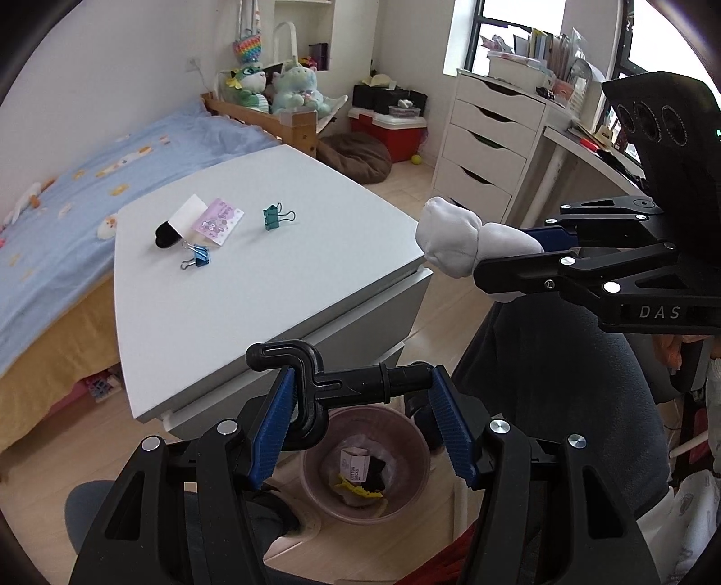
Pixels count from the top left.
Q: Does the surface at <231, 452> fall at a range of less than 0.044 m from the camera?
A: no
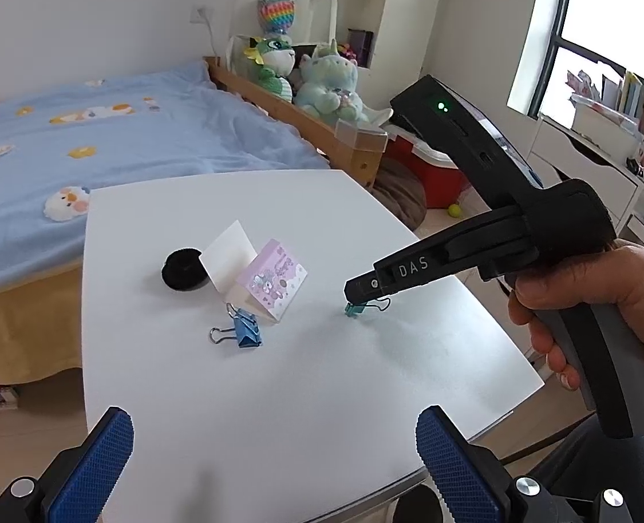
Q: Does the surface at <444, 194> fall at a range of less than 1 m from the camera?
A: no
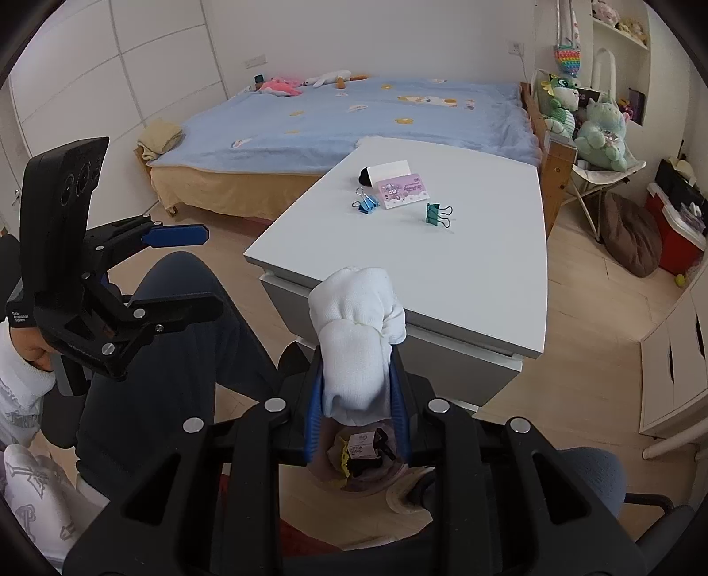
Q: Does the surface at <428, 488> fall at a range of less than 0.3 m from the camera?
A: no
